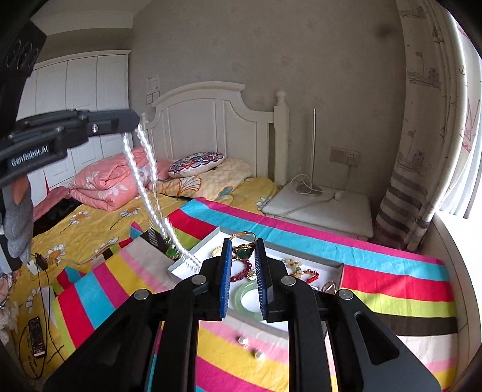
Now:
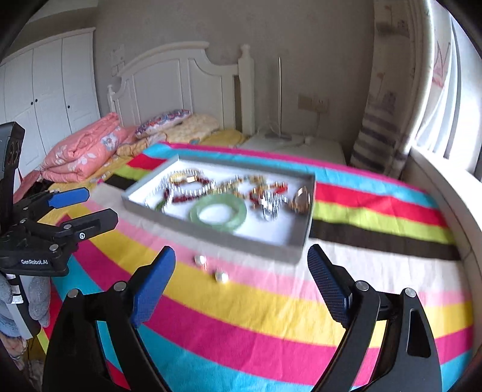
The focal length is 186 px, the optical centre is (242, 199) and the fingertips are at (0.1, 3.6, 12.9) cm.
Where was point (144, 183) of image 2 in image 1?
[188, 257]
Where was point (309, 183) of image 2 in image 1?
[337, 271]
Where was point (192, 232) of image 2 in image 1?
[236, 316]
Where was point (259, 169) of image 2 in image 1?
[294, 253]
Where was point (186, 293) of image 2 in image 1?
[230, 364]
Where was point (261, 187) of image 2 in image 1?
[296, 273]
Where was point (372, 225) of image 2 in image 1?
[384, 308]
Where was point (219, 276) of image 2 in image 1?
[258, 355]
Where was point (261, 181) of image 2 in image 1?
[296, 267]
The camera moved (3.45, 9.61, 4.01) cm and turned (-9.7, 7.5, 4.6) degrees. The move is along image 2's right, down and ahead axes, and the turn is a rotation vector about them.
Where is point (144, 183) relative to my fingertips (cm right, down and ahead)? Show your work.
Match in image 1: (188, 257)
Lens distortion: too large to triangulate
Estimated depth ≈ 31.3 cm
Right of the camera ≈ -18.3 cm
Down from the camera ≈ -2.9 cm
Offset = (right, down, depth) - fingertips = (-18.3, -2.9, 31.3) - (0.1, 3.6, 12.9) = (-18.4, -6.5, 18.4) cm
Between the fingers? no
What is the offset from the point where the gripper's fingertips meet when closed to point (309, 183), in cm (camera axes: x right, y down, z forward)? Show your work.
Match in image 1: (337, 271)
Lens distortion: too large to triangulate
Estimated depth ≈ 30.6 cm
Right of the camera ≈ 11.6 cm
Down from the camera ≈ -2.8 cm
Offset = (right, down, depth) - fingertips = (11.6, -2.8, 30.6) - (0.1, 3.6, 12.9) = (11.5, -6.4, 17.7) cm
Between the fingers? no
